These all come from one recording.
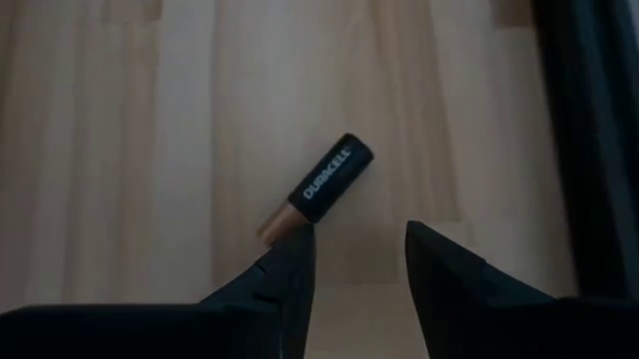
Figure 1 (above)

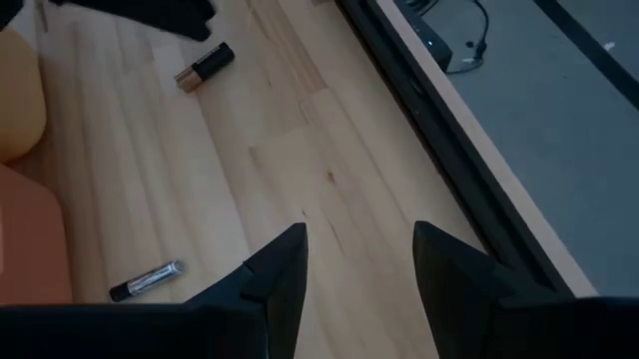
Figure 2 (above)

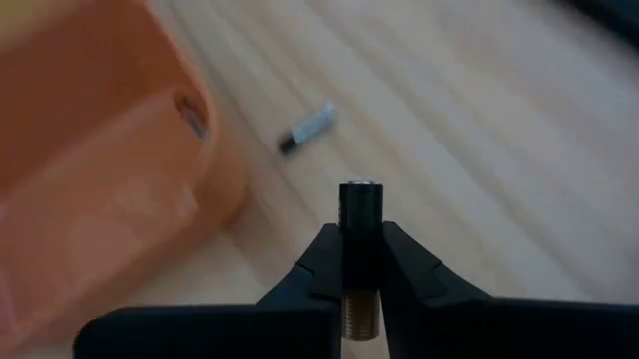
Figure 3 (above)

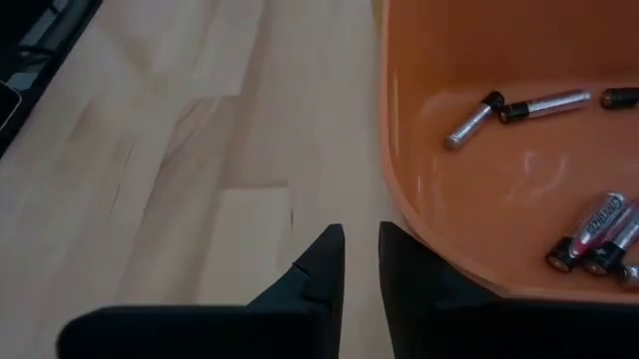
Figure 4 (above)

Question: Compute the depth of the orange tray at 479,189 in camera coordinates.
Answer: 163 millimeters

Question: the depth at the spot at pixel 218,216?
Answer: 190 millimeters

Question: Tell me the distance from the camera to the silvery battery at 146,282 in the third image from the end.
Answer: 199 millimeters

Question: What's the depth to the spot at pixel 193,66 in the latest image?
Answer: 264 millimeters

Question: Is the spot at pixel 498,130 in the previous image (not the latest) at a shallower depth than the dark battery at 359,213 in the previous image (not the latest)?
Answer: no

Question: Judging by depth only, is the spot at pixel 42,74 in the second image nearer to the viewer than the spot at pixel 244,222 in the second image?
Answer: no

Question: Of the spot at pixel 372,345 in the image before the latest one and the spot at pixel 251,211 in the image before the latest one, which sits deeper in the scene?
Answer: the spot at pixel 251,211 in the image before the latest one

